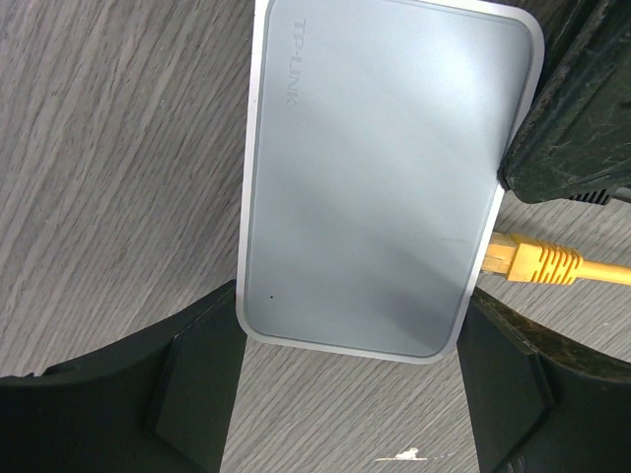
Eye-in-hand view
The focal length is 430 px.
What's the depth of the switch located at 373,176 in this frame? Tell me briefly.
Maybe 11.0 cm.

How far into the scene is the yellow plug located at 531,262, counting from the camera? Answer in a sentence.
The camera is 12.3 cm from the yellow plug located at 531,262.

Camera-to-spot at 506,430 range? Tell me briefly.
The camera is 9.1 cm from the spot at 506,430.

Estimate the distance that separates the switch located at 373,176 and the yellow plug located at 531,262. Tell me briefly.
I get 5.7 cm.

For this image, determine the depth of the spot at 506,147. Tell me briefly.
I'd say 10.4 cm.

Between the spot at 506,430 and the spot at 506,147, how far is it? Tell me briefly.
Just about 6.8 cm.

Which is the more faraway one, the spot at 122,314 or the spot at 270,96? Tell me briefly.
I think the spot at 122,314.

